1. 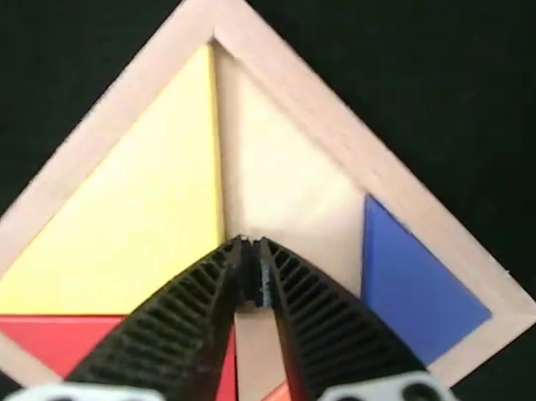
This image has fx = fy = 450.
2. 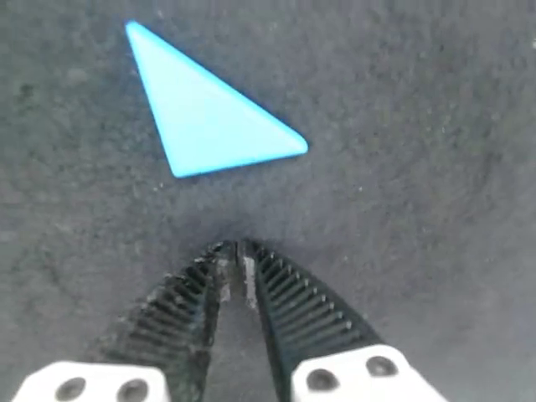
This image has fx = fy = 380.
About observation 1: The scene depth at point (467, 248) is 12.3 centimeters.
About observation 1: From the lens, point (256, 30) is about 10.8 centimeters away.
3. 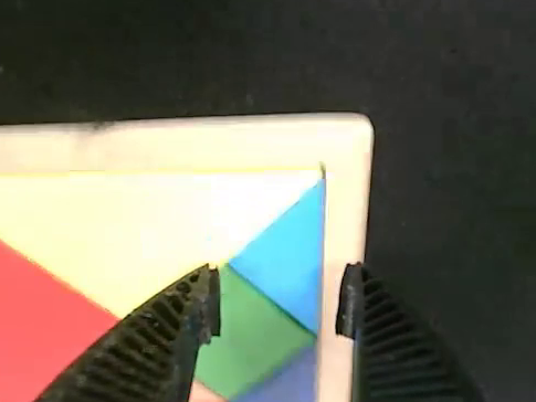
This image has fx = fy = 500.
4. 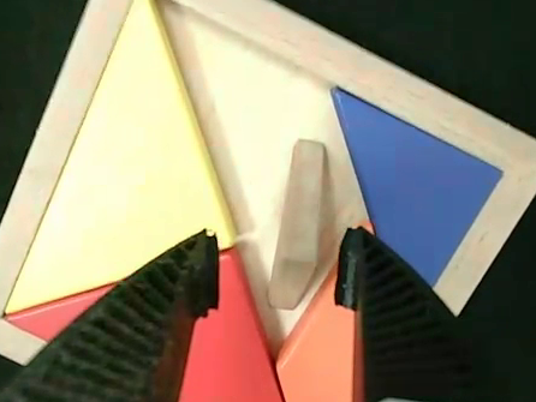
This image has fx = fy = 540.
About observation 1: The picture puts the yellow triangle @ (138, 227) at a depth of 12.4 centimeters.
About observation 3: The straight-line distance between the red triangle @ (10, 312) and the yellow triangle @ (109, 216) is 5.0 centimeters.
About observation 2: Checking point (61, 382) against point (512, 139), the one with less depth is point (61, 382).
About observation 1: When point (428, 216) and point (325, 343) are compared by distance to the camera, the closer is point (325, 343).
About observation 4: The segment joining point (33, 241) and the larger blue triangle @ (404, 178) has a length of 10.5 centimeters.
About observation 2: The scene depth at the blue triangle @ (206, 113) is 11.3 centimeters.
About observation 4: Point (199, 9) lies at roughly 13.9 centimeters from the camera.
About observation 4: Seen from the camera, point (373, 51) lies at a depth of 14.3 centimeters.
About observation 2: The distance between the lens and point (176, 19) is 10.3 centimeters.
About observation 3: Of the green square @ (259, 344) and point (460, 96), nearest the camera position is point (460, 96).
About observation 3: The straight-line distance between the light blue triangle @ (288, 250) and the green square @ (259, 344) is 3.9 centimeters.
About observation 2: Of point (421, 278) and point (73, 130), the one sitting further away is point (421, 278).
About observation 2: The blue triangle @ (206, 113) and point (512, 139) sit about 10.4 centimeters from each other.
